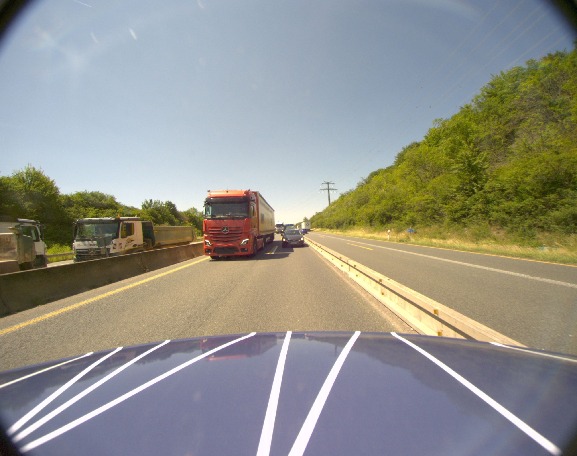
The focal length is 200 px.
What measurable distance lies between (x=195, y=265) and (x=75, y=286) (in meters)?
4.73

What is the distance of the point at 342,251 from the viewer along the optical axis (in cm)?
1300

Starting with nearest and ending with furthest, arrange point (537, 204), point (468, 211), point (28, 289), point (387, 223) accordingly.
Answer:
point (28, 289)
point (537, 204)
point (468, 211)
point (387, 223)

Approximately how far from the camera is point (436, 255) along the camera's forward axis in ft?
33.5

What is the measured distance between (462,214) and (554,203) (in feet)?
16.2

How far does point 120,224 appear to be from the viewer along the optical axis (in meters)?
10.6

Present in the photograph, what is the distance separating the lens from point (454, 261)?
334 inches

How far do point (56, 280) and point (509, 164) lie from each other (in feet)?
77.3

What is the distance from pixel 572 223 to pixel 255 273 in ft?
47.2

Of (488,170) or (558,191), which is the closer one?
(558,191)

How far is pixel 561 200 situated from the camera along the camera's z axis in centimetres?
1032

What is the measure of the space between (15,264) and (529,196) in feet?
77.2

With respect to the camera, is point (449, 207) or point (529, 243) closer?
point (529, 243)

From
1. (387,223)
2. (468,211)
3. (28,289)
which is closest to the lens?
(28,289)

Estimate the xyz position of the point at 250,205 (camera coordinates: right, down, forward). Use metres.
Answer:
(-2.07, -1.31, 10.76)

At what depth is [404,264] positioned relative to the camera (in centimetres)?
829

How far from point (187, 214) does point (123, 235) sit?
60515mm

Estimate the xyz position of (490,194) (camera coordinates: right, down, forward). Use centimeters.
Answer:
(1531, -275, 1543)

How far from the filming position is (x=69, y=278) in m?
5.53

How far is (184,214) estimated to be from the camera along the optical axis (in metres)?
66.8

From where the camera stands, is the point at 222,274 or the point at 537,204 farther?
the point at 537,204

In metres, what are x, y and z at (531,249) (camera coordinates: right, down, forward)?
(11.39, 0.91, 9.55)

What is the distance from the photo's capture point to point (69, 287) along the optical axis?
5502 mm
